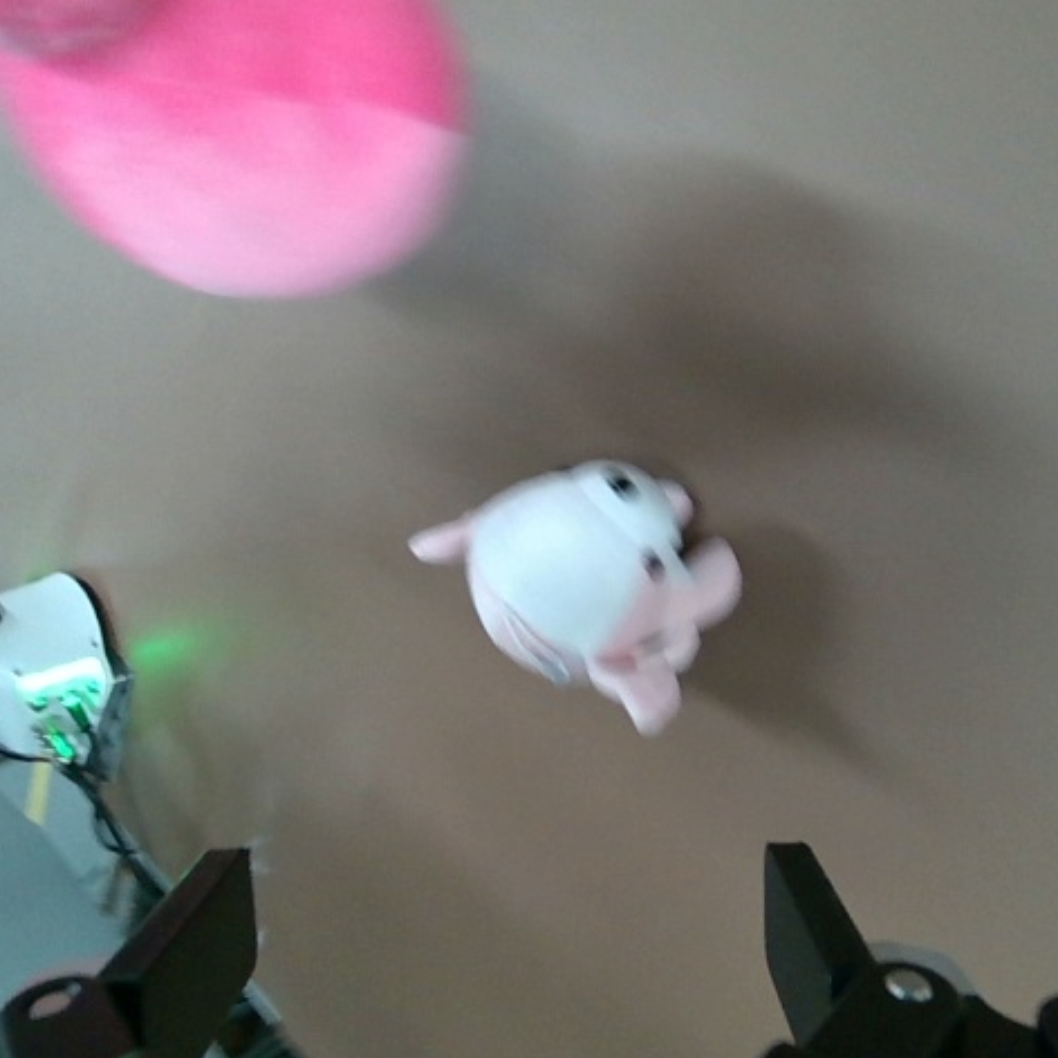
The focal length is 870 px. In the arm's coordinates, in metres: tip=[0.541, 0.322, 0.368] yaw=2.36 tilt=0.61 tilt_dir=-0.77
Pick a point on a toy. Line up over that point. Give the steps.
Toy: pixel (586, 583)
Spot straight below the gripper: (932, 576)
Offset right in the picture ≈ -0.126 m
Offset up in the picture ≈ 0.009 m
Picture right, in the arm's axes = (cos(yaw), sin(yaw)) = (cos(2.36), sin(2.36)) = (-0.710, 0.704)
Picture up, in the arm's axes = (-sin(yaw), cos(yaw)) = (-0.704, -0.710)
Move = offset right · picture right + offset up · picture up = -0.126 · (-0.710, 0.704) + 0.009 · (-0.704, -0.710) = (0.083, -0.095) m
Goal = tip + move = (0.541, 0.322) + (0.083, -0.095) = (0.624, 0.227) m
Distance to move = √(0.083² + (-0.095)²) = 0.126 m
Already lined up (within 0.02 m)? 0.126 ≥ 0.02, so no
